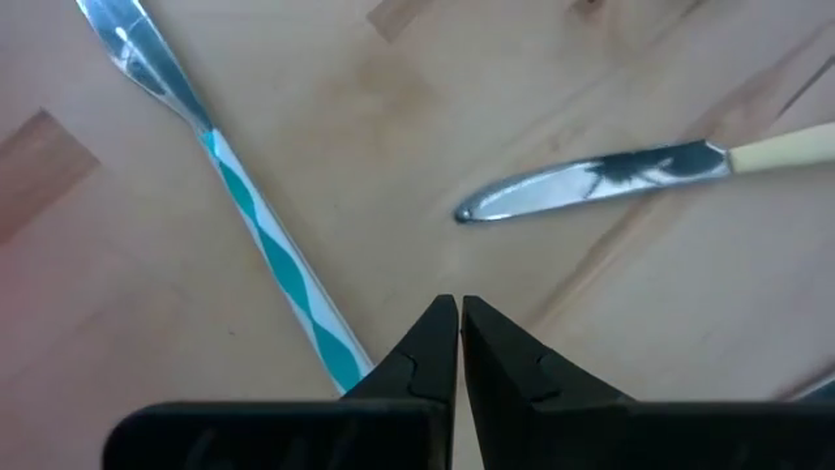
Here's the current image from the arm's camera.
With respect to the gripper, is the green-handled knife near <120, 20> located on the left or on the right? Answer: left
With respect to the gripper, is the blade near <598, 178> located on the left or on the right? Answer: right
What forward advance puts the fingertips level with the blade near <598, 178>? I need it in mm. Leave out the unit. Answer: 58
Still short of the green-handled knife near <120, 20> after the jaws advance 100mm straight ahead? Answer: no
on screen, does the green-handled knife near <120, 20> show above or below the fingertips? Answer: above
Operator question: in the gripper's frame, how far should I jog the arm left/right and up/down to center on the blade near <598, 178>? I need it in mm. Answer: right by 55, up by 23
